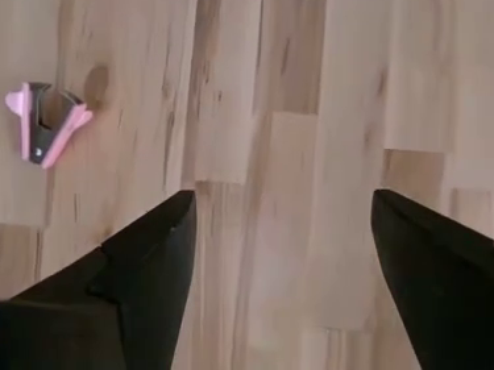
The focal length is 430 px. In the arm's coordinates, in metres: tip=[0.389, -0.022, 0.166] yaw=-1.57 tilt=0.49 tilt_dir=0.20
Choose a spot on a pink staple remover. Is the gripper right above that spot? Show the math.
Pink staple remover: pixel (45, 138)
Where the gripper would land: (294, 193)
Gap right in the image: about -0.164 m
Gap up in the image: about 0.035 m
Image right, in the arm's axes = (cos(yaw), sin(yaw)) = (cos(-1.57), sin(-1.57)) = (0.001, -1.000)
Image up, in the arm's axes = (-sin(yaw), cos(yaw)) = (1.000, 0.001)
Move = gap right * image right + gap up * image up = -0.164 * (0.001, -1.000) + 0.035 * (1.000, 0.001) = (0.035, 0.164) m
New position = tip + move = (0.389, -0.022) + (0.035, 0.164) = (0.424, 0.142) m
Length of the move = sqrt(0.035^2 + 0.164^2) = 0.168 m
Lined up (within 0.02 m)? 0.168 >= 0.02, so no
